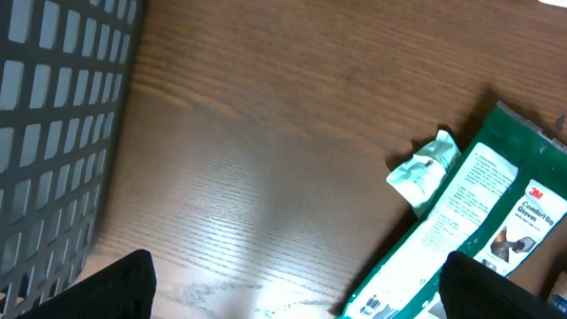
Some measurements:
<question>How far does the camera sit from the spot at [31, 3]?
A: 7 in
B: 4 in
C: 12 in
D: 3 in</question>
<answer>A: 7 in</answer>
<question>I'd like to know the distance between the spot at [8, 114] and the spot at [109, 105].
A: 3 in
B: 9 in
C: 17 in
D: 5 in</question>
<answer>D: 5 in</answer>
<question>How long would a straight line from the spot at [309, 139] to the spot at [115, 156] be?
A: 14 in
B: 9 in</question>
<answer>B: 9 in</answer>
